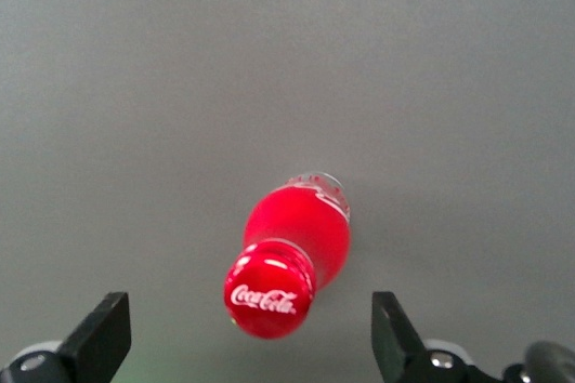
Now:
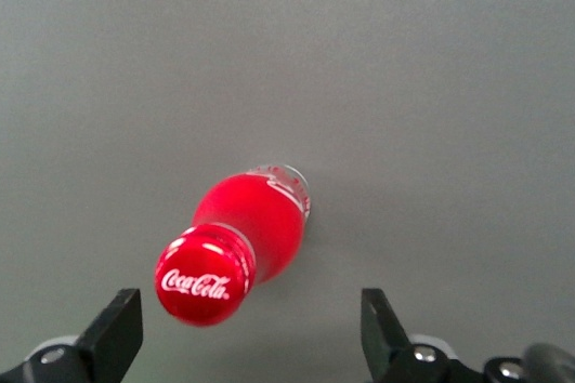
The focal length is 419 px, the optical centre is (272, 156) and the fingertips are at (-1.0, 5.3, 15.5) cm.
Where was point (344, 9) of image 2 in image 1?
[382, 19]
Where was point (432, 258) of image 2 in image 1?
[471, 265]
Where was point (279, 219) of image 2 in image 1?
[331, 232]
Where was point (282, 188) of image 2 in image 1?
[329, 201]
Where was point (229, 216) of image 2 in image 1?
[286, 231]
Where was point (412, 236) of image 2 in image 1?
[450, 244]
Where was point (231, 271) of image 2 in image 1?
[297, 287]
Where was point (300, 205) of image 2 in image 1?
[346, 215]
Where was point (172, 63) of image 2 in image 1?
[212, 74]
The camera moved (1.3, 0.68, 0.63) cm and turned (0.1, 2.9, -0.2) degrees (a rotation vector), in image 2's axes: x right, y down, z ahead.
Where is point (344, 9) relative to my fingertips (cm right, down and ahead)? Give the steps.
In image 1: (382, 19)
Lens distortion: small
Corrected for the turn = (382, 19) rotated by (-0.1, -2.9, 0.2) degrees = (360, 22)
Parallax in x = 360 - 344 = 16 px
Pixels from centre = 360 - 272 = 88 px
Depth = (focal length * move right - pixels from centre * move ahead) / parallax = (419 * 1.3 - 88 * 0.63) / 16 = (544.7 - 55.44) / 16 = 489.26 / 16 = 30.6 cm
Right of the camera = (x - centre x) * depth / focal length = (344 - 272) * 30.6 / 419 = 5.3 cm
Down from the camera = (y - centre y) * depth / focal length = (9 - 156) * 30.6 / 419 = -10.7 cm
Offset = (right, down, depth) - fingertips = (5.3, -10.7, 30.6) - (-1.0, 5.3, 15.5) = (6.3, -16.0, 15.1) cm
Would closing now pinch that exact spot? no
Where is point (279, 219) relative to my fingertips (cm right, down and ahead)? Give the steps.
In image 1: (331, 232)
Lens distortion: small
Corrected for the turn = (331, 232) rotated by (-0.1, -2.9, 0.2) degrees = (309, 232)
Parallax in x = 309 - 279 = 30 px
Pixels from centre = 309 - 272 = 37 px
Depth = (focal length * move right - pixels from centre * move ahead) / parallax = (419 * 1.3 - 37 * 0.63) / 30 = (544.7 - 23.31) / 30 = 521.39 / 30 = 17.4 cm
Right of the camera = (x - centre x) * depth / focal length = (279 - 272) * 17.4 / 419 = 0.3 cm
Down from the camera = (y - centre y) * depth / focal length = (219 - 156) * 17.4 / 419 = 2.6 cm
Offset = (right, down, depth) - fingertips = (0.3, 2.6, 17.4) - (-1.0, 5.3, 15.5) = (1.3, -2.7, 1.9) cm
Would closing now pinch that exact spot? no
